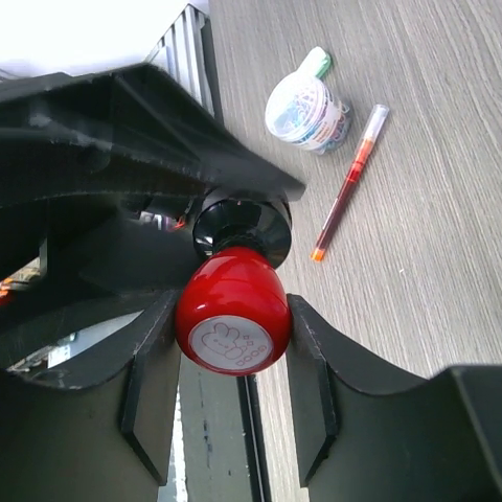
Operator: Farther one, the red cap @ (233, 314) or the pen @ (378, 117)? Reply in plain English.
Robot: In terms of distance to the camera, between the red cap @ (233, 314) and the pen @ (378, 117) the larger belongs to the pen.
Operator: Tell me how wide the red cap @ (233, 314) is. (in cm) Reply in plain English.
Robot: The real-world width of the red cap @ (233, 314) is close to 3.6 centimeters.
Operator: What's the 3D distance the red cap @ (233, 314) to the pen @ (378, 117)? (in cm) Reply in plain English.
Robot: The red cap @ (233, 314) and the pen @ (378, 117) are 28.1 centimeters apart.
